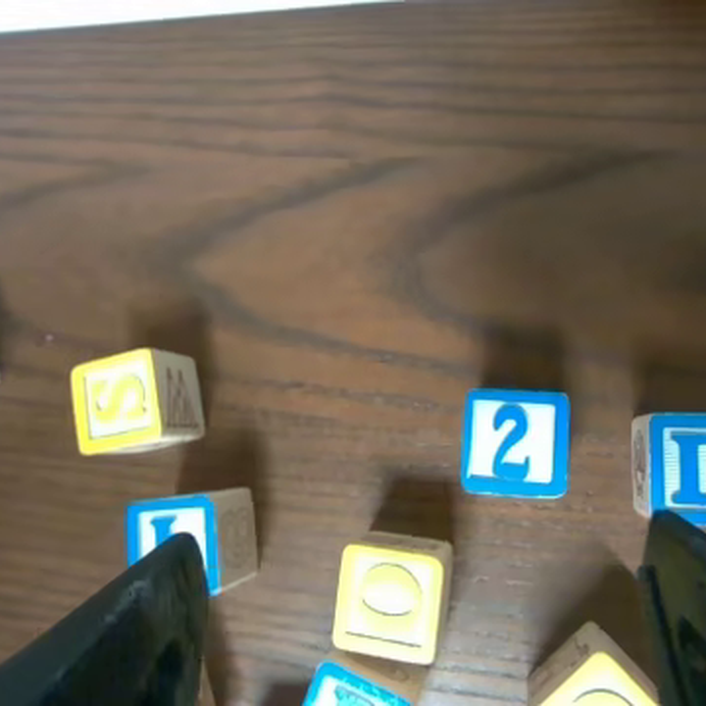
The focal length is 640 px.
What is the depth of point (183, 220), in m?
0.247
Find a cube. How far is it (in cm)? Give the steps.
Pixel: (136, 389)
Edges: (75, 409), (199, 392)
Apparent span = √((199 − 75)² + (409 − 392)²) = 125 px
Real span ≈ 4.0 cm
Depth = focal length × real span / apparent span = 640 × 4.0 / 125 = 20.5 cm
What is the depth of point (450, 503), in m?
0.213
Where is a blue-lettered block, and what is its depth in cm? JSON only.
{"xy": [699, 452], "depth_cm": 17.2}
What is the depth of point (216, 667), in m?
0.219
